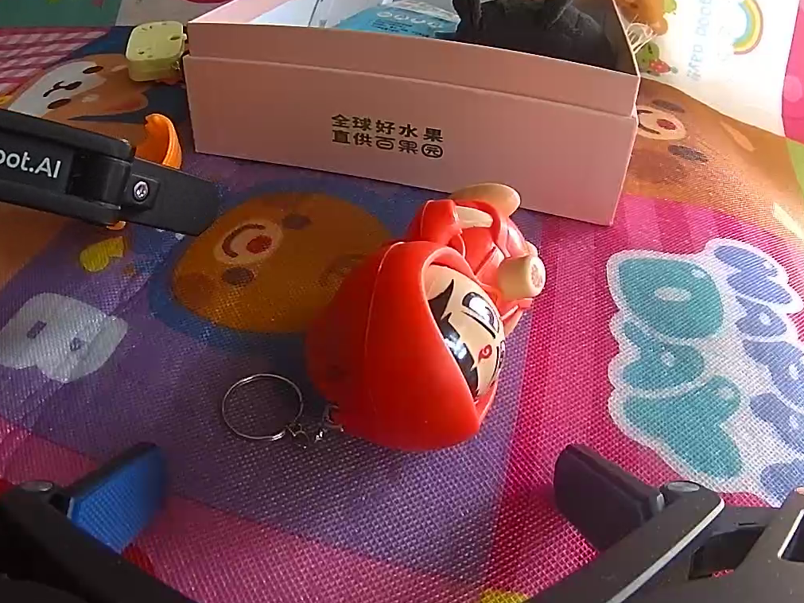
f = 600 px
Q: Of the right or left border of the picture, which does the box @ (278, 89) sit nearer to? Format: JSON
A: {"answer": "left"}
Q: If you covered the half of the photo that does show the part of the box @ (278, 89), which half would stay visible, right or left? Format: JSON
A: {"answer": "right"}
